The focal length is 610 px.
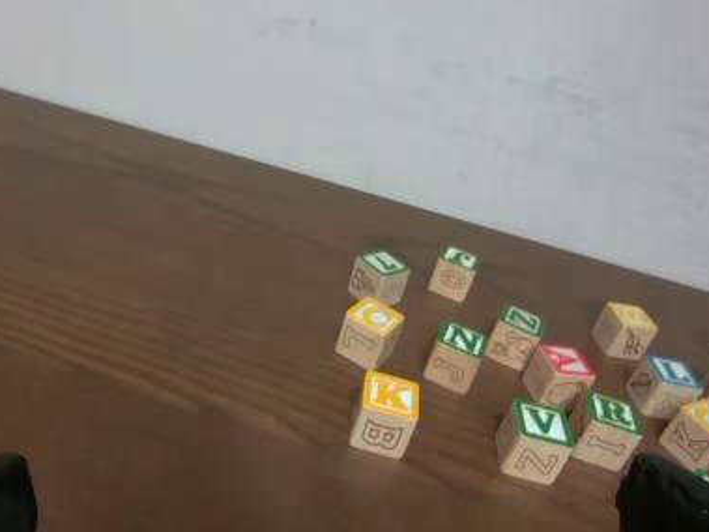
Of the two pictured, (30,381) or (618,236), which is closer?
(30,381)

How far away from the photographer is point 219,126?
62.4cm

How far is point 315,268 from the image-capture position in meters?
0.472

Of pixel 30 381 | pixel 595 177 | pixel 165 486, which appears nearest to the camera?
pixel 165 486

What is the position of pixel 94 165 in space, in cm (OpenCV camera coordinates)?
(-23.3, -8.9, 53.1)

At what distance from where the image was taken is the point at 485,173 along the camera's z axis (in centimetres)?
60.5

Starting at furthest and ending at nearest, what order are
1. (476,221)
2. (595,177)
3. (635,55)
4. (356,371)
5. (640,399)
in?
(476,221)
(595,177)
(635,55)
(640,399)
(356,371)

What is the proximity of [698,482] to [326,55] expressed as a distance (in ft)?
1.795

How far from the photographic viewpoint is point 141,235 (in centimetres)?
45.3

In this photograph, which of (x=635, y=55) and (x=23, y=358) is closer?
(x=23, y=358)

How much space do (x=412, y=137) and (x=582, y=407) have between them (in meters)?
0.322

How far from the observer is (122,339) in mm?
351

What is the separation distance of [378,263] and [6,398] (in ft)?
0.823

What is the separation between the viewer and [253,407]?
1.092 ft

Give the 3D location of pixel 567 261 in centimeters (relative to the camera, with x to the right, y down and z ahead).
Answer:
(20.6, -0.4, 60.2)

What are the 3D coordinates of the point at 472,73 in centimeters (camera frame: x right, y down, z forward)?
(10.7, -17.5, 56.4)

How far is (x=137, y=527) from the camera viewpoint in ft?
0.837

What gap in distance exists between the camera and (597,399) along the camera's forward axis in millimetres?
367

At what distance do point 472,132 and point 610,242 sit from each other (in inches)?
7.06

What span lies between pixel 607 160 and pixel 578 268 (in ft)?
0.343

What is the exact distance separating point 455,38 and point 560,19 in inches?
3.49

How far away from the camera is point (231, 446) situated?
30.4 centimetres

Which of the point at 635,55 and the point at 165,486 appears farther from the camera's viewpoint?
the point at 635,55
